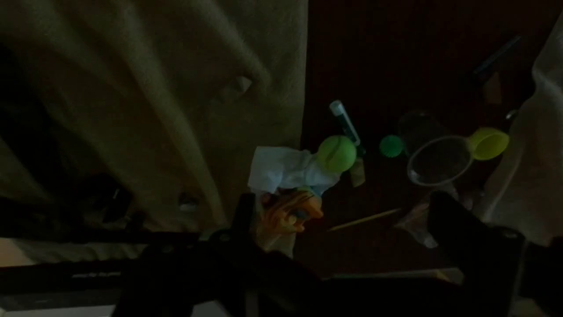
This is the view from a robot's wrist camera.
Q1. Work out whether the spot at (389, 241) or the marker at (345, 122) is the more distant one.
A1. The spot at (389, 241) is the more distant one.

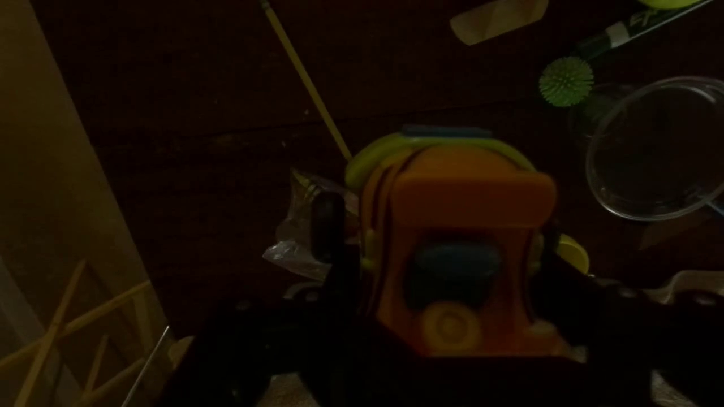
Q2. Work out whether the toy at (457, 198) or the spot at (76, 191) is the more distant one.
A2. The spot at (76, 191) is the more distant one.

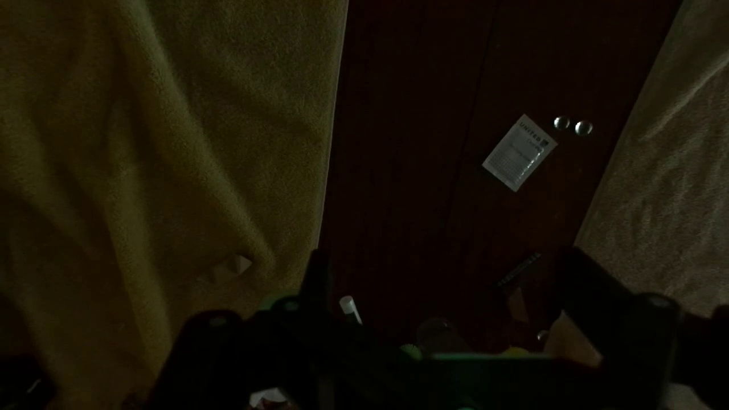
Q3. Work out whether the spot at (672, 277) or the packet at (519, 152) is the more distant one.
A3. The spot at (672, 277) is the more distant one.

